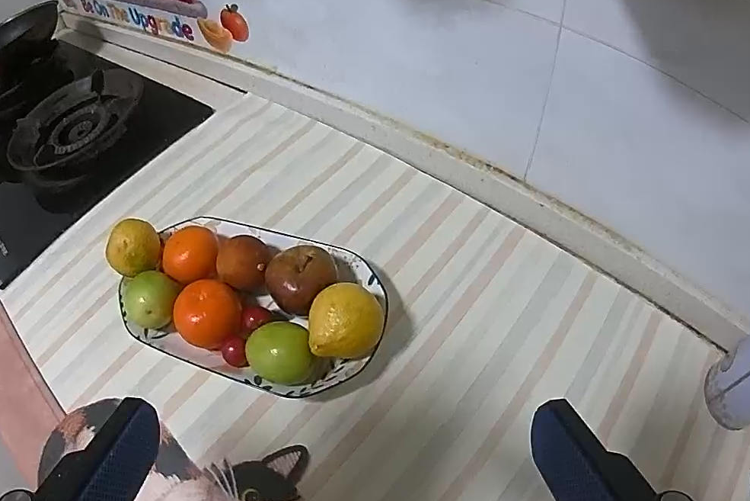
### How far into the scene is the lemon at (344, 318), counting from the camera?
0.356 m.

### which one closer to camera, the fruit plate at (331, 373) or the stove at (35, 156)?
the fruit plate

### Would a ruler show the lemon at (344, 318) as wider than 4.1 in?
no

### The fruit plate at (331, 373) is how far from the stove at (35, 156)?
About 0.564 m.

